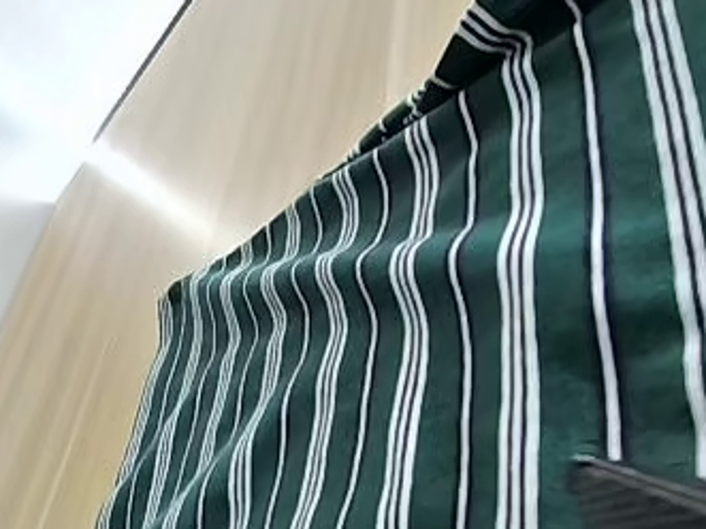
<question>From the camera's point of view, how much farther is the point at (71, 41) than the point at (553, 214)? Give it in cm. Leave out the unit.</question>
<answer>69.3</answer>
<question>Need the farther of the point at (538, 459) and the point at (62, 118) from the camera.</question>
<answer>point at (62, 118)</answer>
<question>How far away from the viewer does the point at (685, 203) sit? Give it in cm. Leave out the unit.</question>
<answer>14.9</answer>
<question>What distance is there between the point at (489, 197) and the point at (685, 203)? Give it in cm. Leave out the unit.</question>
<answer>5.7</answer>
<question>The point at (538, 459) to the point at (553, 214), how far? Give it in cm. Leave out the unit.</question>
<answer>6.5</answer>
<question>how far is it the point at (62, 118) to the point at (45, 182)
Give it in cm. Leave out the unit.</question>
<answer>10.8</answer>
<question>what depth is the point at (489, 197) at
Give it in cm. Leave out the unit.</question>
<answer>19.8</answer>
